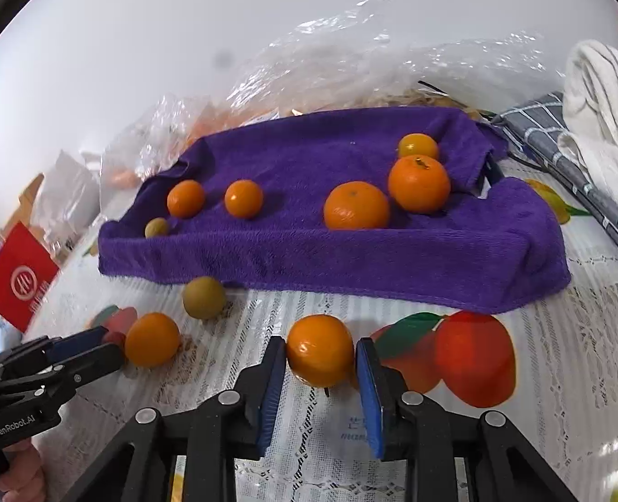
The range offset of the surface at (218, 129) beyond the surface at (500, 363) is 24.4cm.
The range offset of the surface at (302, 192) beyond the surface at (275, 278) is 6.9cm.
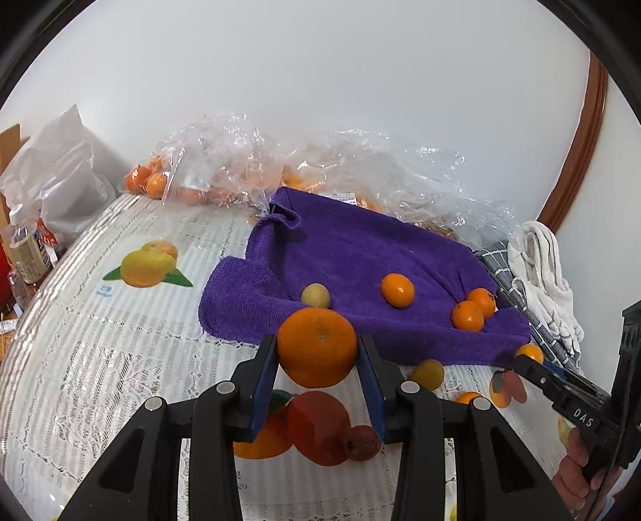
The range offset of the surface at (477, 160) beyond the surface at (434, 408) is 35.7cm.
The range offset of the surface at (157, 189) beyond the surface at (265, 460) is 16.3cm.
